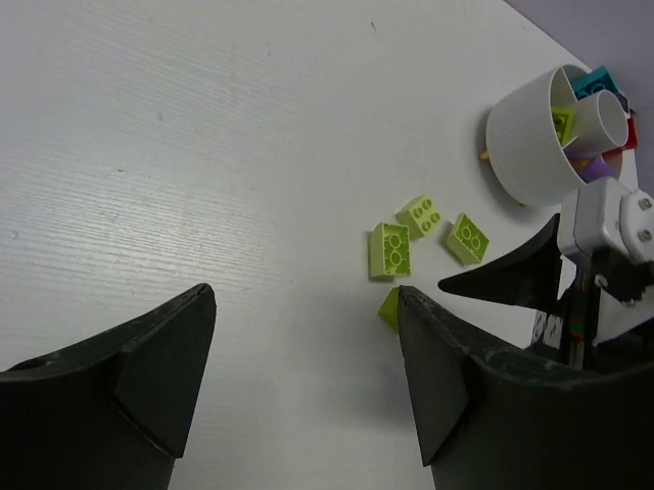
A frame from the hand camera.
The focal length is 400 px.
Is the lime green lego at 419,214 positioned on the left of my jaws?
no
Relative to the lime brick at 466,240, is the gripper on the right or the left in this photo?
left
